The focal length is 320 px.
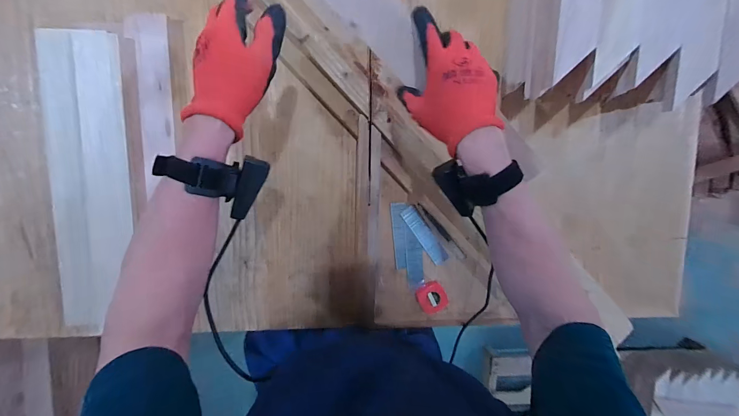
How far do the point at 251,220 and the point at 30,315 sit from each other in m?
0.383

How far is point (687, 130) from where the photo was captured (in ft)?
1.888

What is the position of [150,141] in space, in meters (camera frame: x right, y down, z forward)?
(-0.331, -0.100, 0.481)

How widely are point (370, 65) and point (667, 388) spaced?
1.891 meters

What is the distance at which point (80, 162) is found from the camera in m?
0.474

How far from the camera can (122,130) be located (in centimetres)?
46.9

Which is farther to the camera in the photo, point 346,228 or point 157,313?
point 346,228

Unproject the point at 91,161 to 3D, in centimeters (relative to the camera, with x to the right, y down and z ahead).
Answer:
(-41.0, -6.9, 47.0)

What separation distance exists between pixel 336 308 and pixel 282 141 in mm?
297

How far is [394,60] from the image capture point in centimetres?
40.1

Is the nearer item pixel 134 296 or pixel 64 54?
pixel 134 296

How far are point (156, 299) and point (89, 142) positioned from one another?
33.4 cm

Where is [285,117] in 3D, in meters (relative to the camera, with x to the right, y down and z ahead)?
(-0.136, -0.146, 0.513)

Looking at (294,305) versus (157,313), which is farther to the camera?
(294,305)

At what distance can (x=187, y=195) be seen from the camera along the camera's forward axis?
0.306 metres

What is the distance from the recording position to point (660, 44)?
0.419 m

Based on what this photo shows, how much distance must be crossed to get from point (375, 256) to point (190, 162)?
0.299m

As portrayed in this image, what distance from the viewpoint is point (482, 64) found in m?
0.355

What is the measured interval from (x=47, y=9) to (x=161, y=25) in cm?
16.9

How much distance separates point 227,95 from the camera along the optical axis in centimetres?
31.8

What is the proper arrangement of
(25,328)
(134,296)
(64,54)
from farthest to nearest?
(25,328), (64,54), (134,296)

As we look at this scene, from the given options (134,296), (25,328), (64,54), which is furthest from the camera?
(25,328)

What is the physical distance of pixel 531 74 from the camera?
45.1cm
